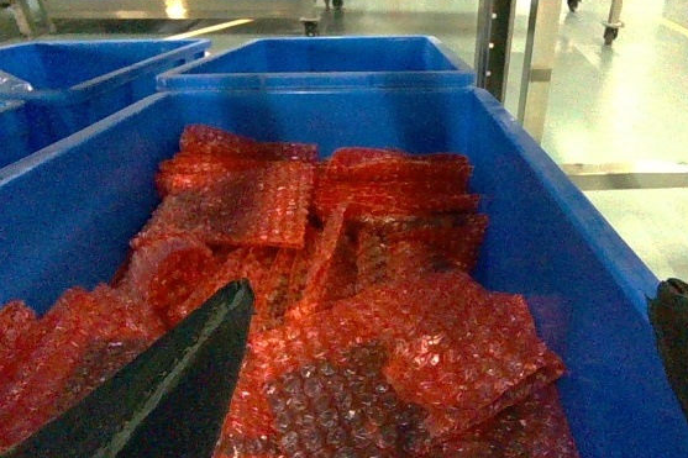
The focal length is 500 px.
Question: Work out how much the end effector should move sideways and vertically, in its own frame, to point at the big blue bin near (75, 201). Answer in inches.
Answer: left by 9.7 inches; down by 4.6 inches

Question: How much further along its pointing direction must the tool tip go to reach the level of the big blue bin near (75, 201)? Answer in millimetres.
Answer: 216 millimetres

